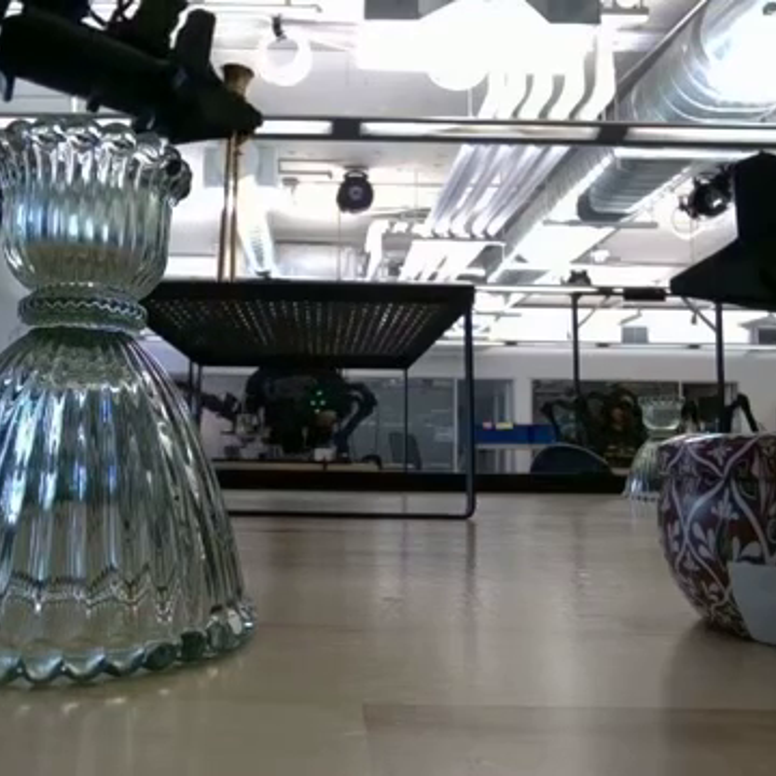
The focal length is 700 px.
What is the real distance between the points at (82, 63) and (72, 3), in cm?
5.1
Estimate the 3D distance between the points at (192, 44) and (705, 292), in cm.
41.7
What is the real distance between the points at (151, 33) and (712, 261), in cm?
46.8
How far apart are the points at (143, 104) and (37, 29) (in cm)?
9.2
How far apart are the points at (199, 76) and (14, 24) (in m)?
0.146
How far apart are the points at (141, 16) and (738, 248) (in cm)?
49.0
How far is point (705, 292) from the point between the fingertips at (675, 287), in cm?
3.1
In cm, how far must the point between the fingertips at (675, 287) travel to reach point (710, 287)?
3.3
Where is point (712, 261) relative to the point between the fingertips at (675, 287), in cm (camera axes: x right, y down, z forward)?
1.2, -1.5, -2.8
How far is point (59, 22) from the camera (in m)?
0.539
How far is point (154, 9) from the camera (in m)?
0.574
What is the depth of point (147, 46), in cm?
57.5
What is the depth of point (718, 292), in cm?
50.6
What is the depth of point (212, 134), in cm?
63.2
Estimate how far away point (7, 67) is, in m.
0.527
